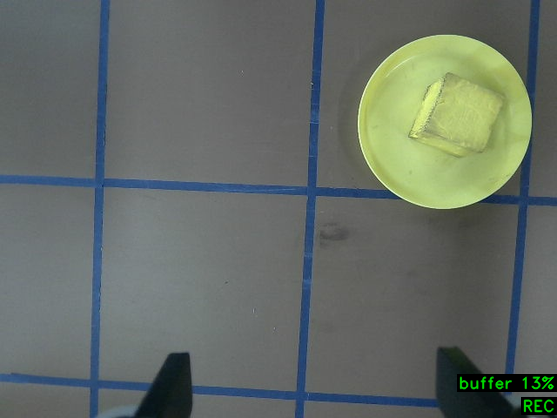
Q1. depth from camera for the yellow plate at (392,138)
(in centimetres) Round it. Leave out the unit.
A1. 45

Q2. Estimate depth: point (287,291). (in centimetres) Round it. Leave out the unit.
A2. 46

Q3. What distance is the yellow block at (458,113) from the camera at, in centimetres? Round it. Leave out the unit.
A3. 38

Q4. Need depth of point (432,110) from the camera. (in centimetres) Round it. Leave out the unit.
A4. 38

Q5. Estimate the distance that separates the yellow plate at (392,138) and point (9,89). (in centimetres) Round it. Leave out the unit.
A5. 44

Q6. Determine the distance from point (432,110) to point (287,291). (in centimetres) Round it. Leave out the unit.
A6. 25

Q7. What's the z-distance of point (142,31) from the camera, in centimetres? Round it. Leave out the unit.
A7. 45

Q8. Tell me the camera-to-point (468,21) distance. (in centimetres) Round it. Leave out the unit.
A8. 44

